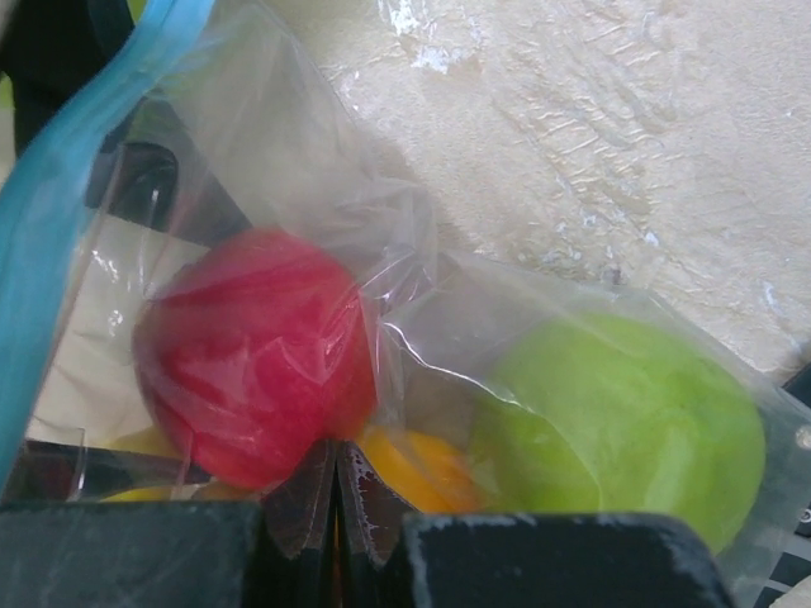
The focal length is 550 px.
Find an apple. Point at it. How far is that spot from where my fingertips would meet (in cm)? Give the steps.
Where the fingertips would meet: pixel (334, 446), depth ≈ 14.6 cm
Apple: pixel (251, 355), depth ≈ 14.8 cm
Forward = object depth − fingertip depth = 14.8 − 14.6 = 0.2 cm
Right of the fingertips ≈ -2.2 cm
Down from the fingertips ≈ -2.4 cm
Distance = √(forward² + right² + down²) = √(0.2² + (-2.2)² + (-2.4)²) = 3.3 cm
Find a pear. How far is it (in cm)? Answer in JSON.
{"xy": [620, 431], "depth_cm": 14.3}
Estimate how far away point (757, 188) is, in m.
0.17
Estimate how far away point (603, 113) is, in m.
0.18
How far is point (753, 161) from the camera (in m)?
0.17
